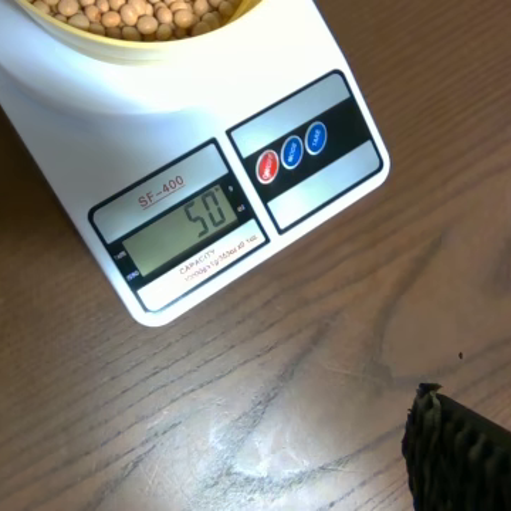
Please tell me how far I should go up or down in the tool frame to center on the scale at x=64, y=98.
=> Up by 4.7 cm
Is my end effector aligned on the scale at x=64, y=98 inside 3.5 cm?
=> No
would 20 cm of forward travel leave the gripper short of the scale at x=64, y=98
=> No
